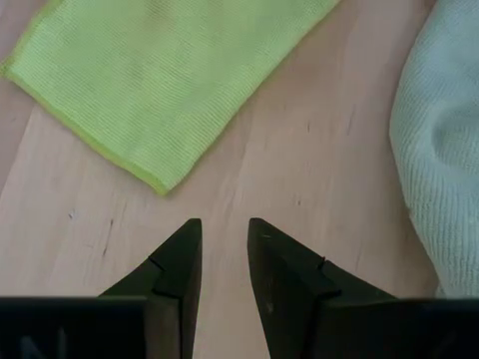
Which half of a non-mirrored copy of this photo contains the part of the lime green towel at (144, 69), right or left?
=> left
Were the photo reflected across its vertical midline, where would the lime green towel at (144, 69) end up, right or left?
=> right
